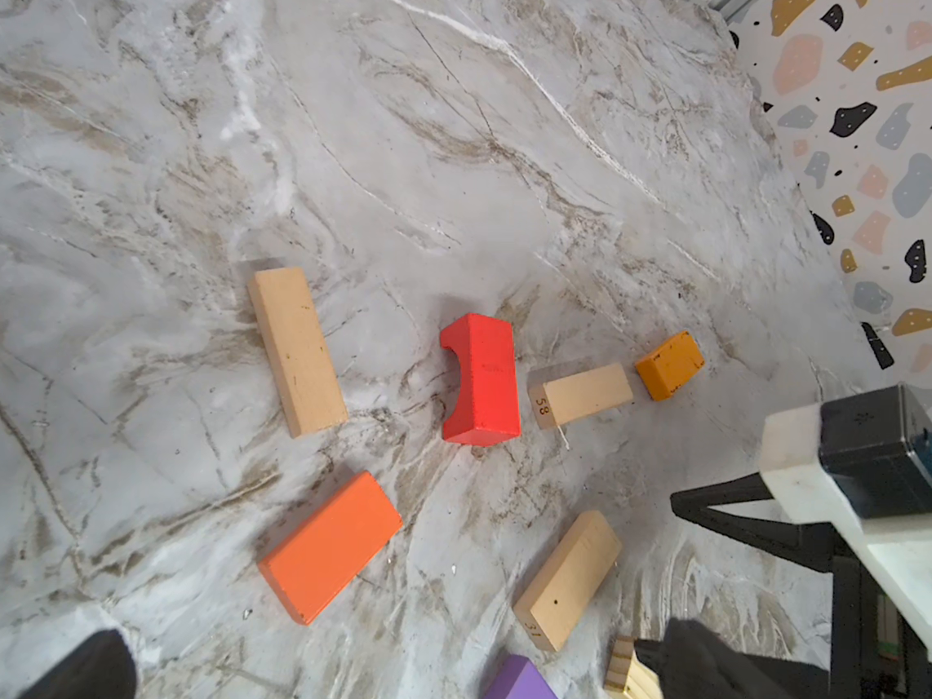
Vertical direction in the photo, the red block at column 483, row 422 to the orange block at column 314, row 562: down.
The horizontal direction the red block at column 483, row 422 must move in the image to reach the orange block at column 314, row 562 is left.
